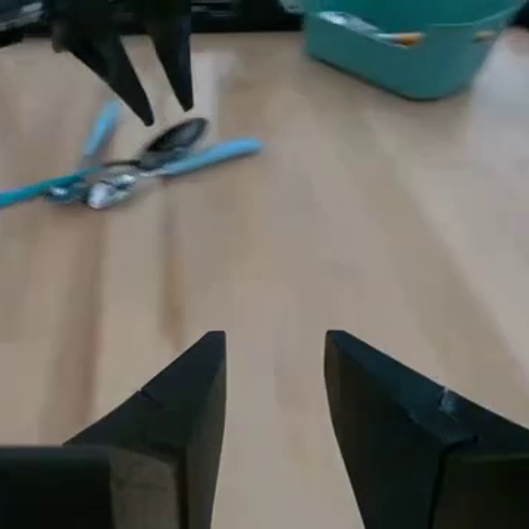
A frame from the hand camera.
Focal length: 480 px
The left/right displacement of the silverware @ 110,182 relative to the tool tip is 0.102 m left.
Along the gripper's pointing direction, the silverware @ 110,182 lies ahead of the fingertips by 0.267 m.
